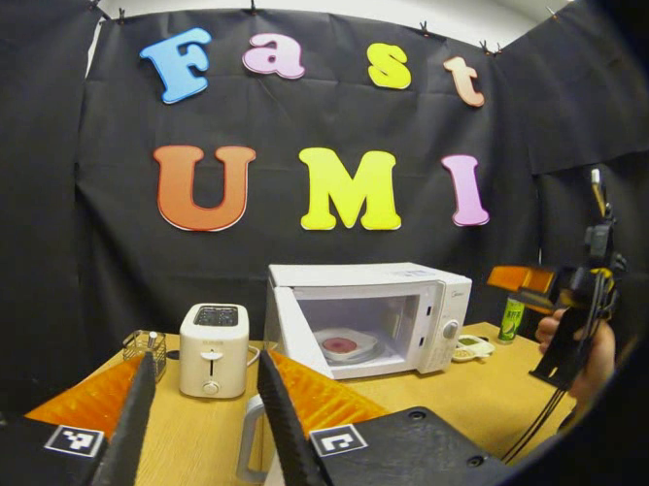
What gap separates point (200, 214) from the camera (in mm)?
835

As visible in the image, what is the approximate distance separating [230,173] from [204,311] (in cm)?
50.5

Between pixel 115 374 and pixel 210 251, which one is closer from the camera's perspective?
pixel 115 374

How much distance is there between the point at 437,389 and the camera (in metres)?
0.549

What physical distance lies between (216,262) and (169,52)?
828 mm

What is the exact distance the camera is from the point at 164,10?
0.763m

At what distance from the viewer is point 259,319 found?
898mm

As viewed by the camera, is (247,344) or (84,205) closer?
(247,344)

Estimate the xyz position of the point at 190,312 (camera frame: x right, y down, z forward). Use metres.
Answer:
(-0.241, 0.154, 0.529)

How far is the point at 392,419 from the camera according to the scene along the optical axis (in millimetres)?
81

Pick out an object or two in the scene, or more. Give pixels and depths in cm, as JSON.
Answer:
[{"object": "door", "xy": [290, 334], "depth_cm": 29.6}]

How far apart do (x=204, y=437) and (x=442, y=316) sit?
18.62 inches

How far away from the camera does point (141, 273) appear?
0.778 metres

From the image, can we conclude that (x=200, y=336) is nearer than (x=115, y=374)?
No

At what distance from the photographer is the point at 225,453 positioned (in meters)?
0.326

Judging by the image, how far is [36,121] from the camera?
0.476m

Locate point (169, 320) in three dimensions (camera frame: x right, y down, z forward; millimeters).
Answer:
(-447, 277, 822)

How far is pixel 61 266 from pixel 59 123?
477 mm
